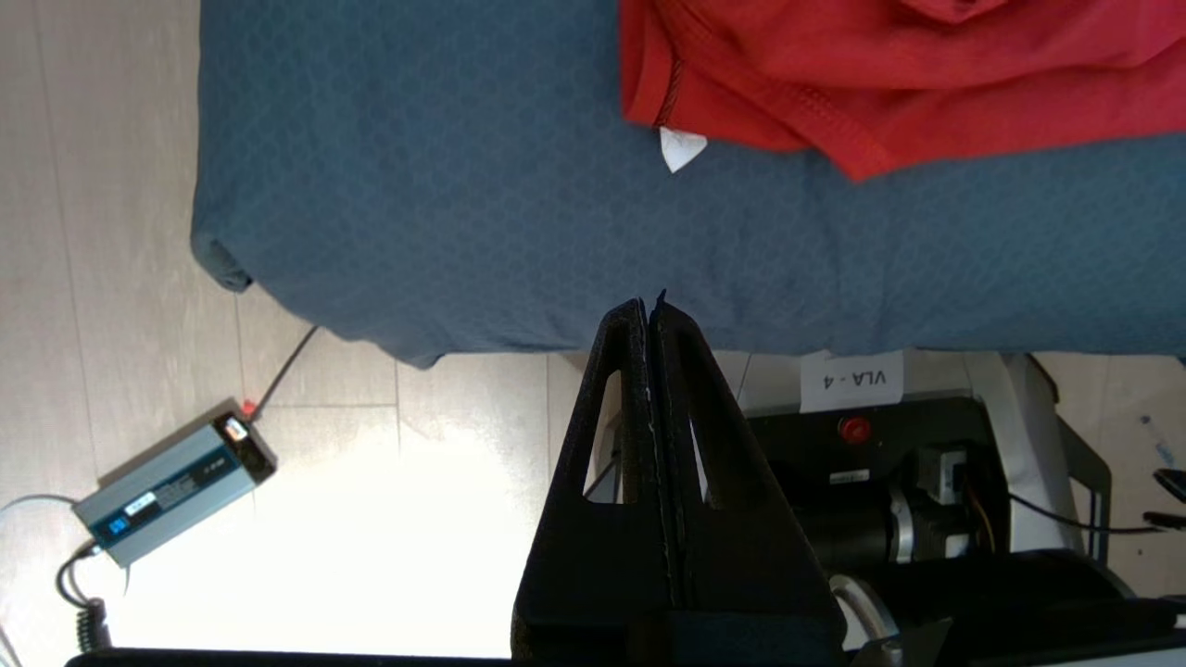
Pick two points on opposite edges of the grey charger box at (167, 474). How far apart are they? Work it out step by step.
Real size ≈ 11.9 cm
Opposite edges: (151, 448), (198, 522)
Apparent size = sqrt((198 - 151)^2 + (522 - 448)^2) = 88 px
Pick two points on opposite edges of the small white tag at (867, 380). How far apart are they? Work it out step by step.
Real size ≈ 10.0 cm
Opposite edges: (801, 382), (904, 380)
Apparent size = sqrt((904 - 801)^2 + (382 - 380)^2) = 103 px
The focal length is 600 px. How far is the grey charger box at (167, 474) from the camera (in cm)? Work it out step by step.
Distance from the camera = focal length * real size / apparent size = 600 * 11.9 / 88 = 81.1 cm
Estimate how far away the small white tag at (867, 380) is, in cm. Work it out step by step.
Distance from the camera = focal length * real size / apparent size = 600 * 10.0 / 103 = 58.3 cm
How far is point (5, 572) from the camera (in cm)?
86.3
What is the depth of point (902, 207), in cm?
22.9
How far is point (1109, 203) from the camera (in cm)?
23.2
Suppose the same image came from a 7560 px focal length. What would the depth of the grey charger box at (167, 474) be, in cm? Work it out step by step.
Distance from the camera = focal length * real size / apparent size = 7560 * 11.9 / 88 = 1022.3 cm
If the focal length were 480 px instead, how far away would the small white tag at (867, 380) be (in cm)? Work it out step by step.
Distance from the camera = focal length * real size / apparent size = 480 * 10.0 / 103 = 46.6 cm
